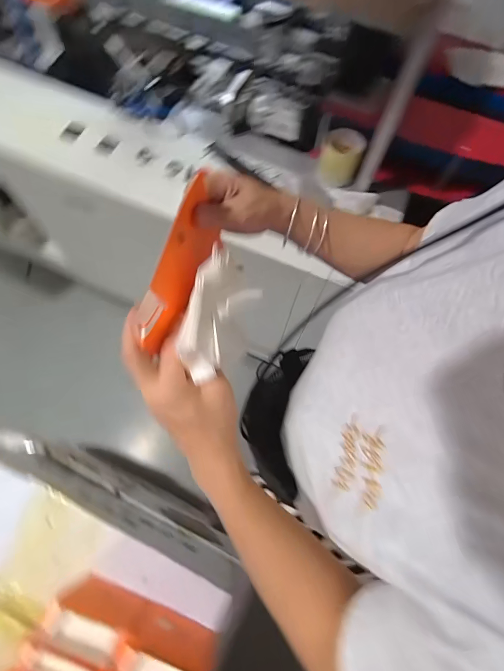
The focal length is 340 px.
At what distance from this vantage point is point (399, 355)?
227mm

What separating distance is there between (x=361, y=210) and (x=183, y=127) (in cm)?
50.6

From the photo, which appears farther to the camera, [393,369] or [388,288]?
[388,288]

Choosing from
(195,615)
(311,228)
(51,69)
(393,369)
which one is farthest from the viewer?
(51,69)

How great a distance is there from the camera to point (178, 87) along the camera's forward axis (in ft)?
2.94

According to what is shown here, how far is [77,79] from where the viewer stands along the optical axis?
1.04 metres

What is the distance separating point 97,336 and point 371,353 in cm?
168.3

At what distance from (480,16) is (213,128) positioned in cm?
82.7

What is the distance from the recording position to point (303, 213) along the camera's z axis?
0.38m

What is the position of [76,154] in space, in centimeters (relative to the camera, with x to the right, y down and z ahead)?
(-44.5, -45.9, 85.0)

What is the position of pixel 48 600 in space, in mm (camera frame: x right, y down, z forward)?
(-340, 442, 559)

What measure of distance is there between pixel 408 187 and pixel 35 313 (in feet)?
5.04

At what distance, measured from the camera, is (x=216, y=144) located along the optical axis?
0.83m

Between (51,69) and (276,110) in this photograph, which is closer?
(276,110)

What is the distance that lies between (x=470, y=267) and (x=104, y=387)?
1.81 m

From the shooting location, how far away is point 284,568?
0.27 metres

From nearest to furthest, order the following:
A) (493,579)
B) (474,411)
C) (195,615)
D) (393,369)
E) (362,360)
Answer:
(493,579), (474,411), (393,369), (362,360), (195,615)

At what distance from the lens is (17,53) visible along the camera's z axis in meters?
0.99

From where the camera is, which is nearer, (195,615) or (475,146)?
(195,615)

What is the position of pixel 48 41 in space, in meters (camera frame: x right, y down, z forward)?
(-0.589, -0.850, 0.970)

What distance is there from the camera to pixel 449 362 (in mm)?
188

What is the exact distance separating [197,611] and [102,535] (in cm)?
21.4

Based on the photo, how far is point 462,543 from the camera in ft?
0.49
